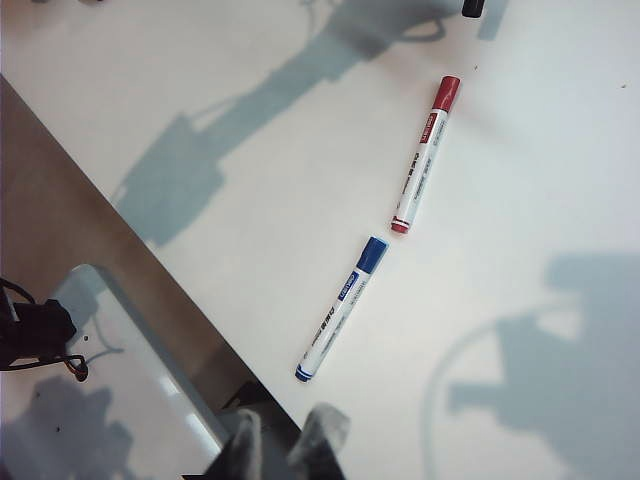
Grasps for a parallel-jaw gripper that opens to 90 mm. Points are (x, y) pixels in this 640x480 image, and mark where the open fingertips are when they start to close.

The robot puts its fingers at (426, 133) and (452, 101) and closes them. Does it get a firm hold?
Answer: No

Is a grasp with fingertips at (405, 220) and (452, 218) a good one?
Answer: No

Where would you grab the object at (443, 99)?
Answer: [[406, 152], [445, 161]]

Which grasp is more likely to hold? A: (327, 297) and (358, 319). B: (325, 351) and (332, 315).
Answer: A

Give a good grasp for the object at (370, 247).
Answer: [[326, 299], [358, 320]]

